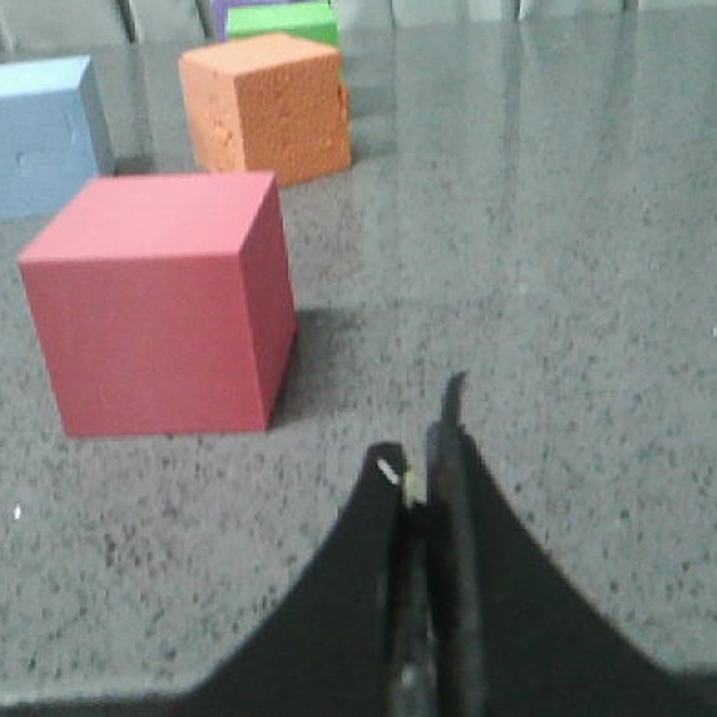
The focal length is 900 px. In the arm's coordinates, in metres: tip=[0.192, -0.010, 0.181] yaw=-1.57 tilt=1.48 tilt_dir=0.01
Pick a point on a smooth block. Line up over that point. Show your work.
Smooth block: at (159, 280)
Spot straight below the gripper: below the image
Offset right in the image ≈ -0.075 m
Offset up in the image ≈ 0.130 m
Image right, in the arm's axes = (cos(yaw), sin(yaw)) = (cos(-1.57), sin(-1.57)) = (0.001, -1.000)
Image up, in the arm's axes = (-sin(yaw), cos(yaw)) = (1.000, 0.001)
Move = offset right × image right + offset up × image up = -0.075 × (0.001, -1.000) + 0.130 × (1.000, 0.001) = (0.130, 0.075) m
New position = tip + move = (0.192, -0.010) + (0.130, 0.075) = (0.322, 0.065) m
Distance to move = √(0.130² + 0.075²) = 0.150 m
Lined up to begin with (within 0.02 m)? 0.150 ≥ 0.02, so no
